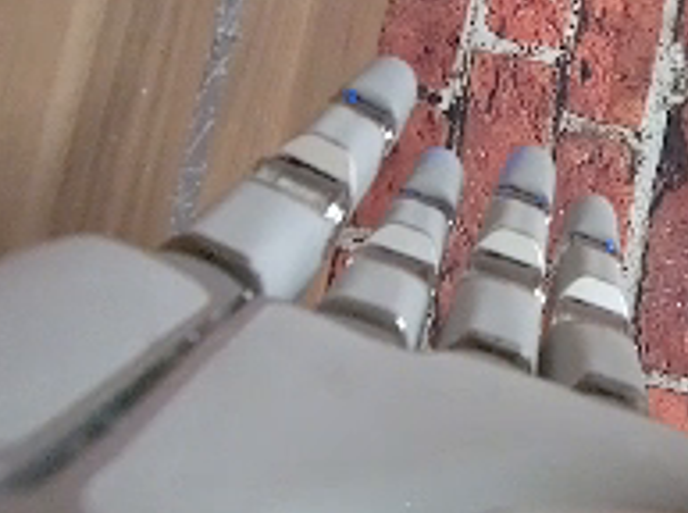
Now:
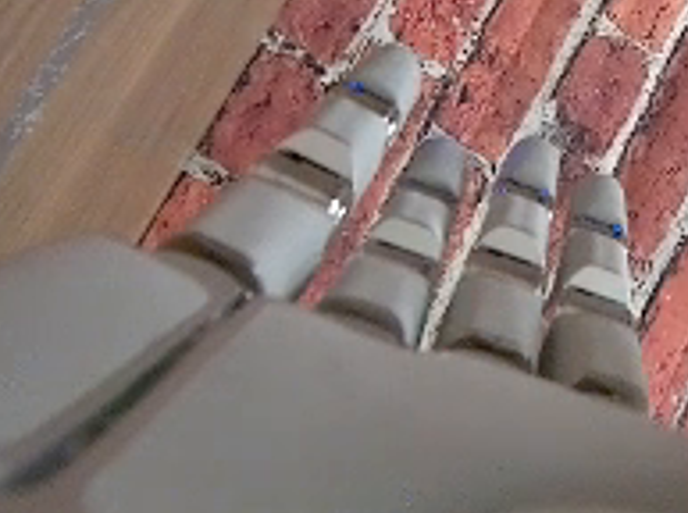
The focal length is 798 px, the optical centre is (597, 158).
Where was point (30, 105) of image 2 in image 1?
[181, 220]
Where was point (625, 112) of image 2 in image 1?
out of view
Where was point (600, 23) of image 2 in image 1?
out of view
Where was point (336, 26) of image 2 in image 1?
[437, 46]
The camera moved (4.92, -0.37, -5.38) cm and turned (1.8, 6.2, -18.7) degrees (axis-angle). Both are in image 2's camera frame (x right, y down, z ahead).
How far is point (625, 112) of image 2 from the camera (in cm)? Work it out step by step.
Match in image 1: out of view, so can't triangulate
Depth by eye ~ 62.8 cm
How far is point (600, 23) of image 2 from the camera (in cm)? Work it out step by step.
Match in image 1: out of view, so can't triangulate
Depth by eye ~ 62.5 cm
